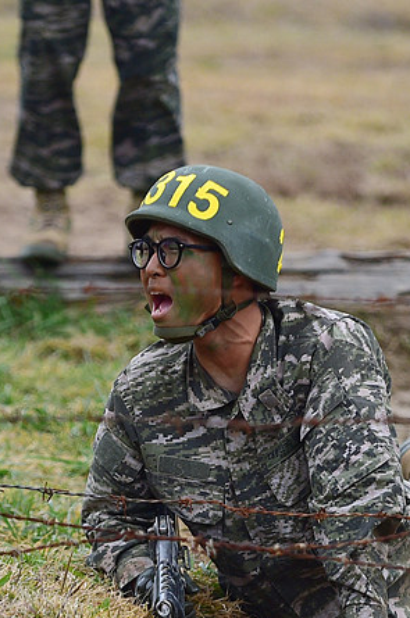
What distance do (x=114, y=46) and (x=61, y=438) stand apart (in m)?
2.11

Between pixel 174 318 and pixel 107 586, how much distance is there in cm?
86

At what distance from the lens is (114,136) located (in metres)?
12.2

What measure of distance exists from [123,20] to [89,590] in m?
4.76

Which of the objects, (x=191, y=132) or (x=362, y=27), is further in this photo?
(x=362, y=27)

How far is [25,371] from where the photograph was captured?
11.6 metres

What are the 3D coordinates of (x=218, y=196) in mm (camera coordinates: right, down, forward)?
(33, -267, 6932)

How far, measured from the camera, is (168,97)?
1195 cm

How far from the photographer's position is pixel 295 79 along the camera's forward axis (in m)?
24.8

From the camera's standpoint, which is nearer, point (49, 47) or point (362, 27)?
point (49, 47)

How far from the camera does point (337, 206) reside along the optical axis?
17.1m

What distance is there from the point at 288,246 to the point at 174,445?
7.96 m

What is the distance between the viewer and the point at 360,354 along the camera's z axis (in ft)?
23.6

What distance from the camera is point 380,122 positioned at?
21141mm

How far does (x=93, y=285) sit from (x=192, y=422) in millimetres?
5232

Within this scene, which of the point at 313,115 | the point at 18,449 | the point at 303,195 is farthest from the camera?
the point at 313,115

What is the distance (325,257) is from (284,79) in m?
12.5

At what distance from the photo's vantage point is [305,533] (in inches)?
291

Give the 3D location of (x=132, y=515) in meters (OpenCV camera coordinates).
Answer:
(-0.19, 0.55, 7.68)

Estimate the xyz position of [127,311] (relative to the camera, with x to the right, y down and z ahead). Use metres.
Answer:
(-0.34, 0.01, 12.60)

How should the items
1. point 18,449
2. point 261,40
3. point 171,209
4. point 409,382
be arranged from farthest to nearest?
point 261,40 > point 409,382 > point 18,449 > point 171,209

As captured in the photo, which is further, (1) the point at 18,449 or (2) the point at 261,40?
(2) the point at 261,40

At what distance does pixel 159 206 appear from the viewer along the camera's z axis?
22.6 feet
